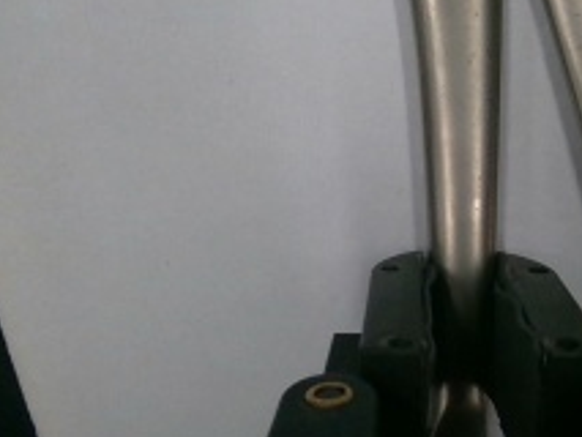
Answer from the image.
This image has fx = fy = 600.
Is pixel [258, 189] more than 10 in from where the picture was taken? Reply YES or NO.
NO

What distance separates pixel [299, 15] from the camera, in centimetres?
Pixel [299, 15] sits about 10.4 cm away.

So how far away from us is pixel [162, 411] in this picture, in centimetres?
Around 11.5 cm.

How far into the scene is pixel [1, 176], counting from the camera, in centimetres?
The depth is 11.4 cm.

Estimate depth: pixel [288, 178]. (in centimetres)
Its depth is about 10.7 cm.

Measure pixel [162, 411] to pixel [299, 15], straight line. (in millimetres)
~76 mm

